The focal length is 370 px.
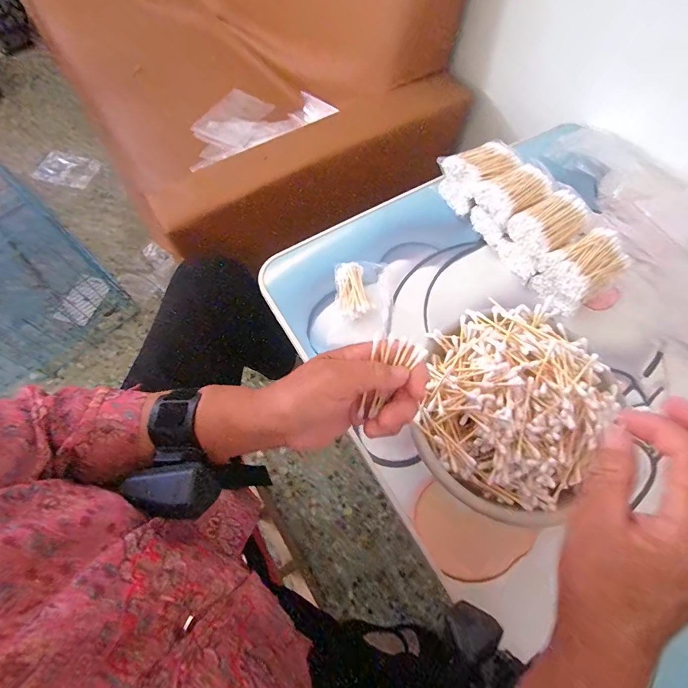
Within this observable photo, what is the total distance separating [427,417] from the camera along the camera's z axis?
0.34 m

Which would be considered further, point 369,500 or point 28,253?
point 28,253

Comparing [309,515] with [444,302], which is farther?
[309,515]

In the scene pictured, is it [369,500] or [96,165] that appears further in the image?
[96,165]

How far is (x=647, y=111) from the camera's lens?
2.397ft

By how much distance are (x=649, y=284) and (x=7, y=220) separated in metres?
1.64

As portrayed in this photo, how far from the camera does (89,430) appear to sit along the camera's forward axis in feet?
0.90

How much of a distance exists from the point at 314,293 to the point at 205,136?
68.8 centimetres

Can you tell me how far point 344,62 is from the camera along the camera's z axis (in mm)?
1388

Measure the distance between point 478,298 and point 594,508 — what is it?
0.963 ft

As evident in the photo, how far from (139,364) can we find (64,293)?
2.534 feet

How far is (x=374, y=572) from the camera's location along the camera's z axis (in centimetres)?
78.9

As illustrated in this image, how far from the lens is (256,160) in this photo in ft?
2.13

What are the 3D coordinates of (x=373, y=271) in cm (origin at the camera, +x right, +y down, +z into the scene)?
(3.8, -9.1, 47.1)

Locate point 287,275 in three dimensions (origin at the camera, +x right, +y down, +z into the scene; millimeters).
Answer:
(-72, -87, 476)

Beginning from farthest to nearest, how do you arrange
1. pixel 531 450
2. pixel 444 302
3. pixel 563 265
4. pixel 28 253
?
pixel 28 253, pixel 444 302, pixel 563 265, pixel 531 450

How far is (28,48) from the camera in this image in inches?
58.14

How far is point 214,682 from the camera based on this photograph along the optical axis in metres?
0.24

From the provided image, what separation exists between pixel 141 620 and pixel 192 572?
0.138 ft

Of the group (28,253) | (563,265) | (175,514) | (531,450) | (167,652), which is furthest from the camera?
(28,253)

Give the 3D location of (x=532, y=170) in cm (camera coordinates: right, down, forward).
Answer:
(22.7, -20.9, 45.0)

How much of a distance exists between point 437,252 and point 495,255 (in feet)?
0.24

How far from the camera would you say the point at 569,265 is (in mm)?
392
